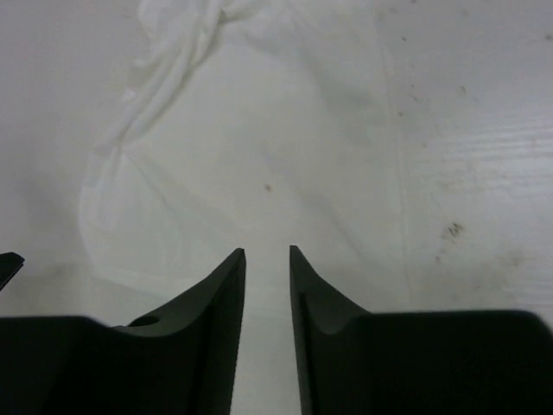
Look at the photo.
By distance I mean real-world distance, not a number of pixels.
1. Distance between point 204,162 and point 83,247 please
0.181 metres
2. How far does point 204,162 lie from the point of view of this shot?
0.279 metres
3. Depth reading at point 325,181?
0.226 metres
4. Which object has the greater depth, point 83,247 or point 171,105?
point 83,247
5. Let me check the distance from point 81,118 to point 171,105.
0.139 metres
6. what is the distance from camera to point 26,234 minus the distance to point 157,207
0.112 metres
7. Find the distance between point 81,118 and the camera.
0.370 metres
